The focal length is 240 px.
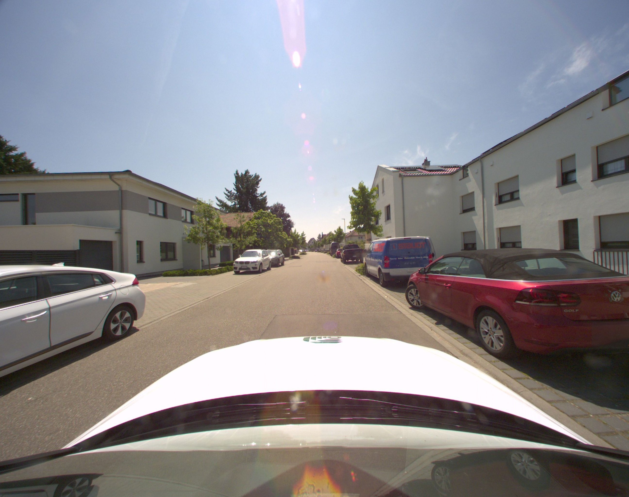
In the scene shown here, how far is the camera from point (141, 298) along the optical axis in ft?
16.4

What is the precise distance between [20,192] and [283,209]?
138 ft

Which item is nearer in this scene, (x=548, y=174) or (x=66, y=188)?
(x=548, y=174)

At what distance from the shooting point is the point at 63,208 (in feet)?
47.5

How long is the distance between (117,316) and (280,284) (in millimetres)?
6651

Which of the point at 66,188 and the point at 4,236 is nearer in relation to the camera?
the point at 4,236

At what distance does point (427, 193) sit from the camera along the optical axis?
1969 cm

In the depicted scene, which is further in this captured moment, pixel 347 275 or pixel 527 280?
pixel 347 275

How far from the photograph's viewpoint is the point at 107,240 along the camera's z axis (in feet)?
44.7

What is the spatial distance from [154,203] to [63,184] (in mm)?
4668

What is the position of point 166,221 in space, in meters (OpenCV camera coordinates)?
(-11.92, -1.94, 18.35)

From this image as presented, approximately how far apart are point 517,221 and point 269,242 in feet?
92.0

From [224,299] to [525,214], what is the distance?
51.9 feet

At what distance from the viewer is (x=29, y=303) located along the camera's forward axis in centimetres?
312

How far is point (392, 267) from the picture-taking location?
8644 mm

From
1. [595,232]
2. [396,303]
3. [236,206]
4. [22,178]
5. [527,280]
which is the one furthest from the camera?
[236,206]

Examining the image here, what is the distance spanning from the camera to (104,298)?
4.08 metres

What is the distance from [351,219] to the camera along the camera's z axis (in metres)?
14.4

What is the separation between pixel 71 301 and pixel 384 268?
808cm

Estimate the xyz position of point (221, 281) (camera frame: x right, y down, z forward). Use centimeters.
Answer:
(-516, 180, 1249)

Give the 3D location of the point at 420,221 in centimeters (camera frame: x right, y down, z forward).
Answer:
(853, -208, 1968)

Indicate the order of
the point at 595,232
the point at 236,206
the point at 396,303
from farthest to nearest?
the point at 236,206 → the point at 595,232 → the point at 396,303

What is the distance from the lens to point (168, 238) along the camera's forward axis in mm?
18547
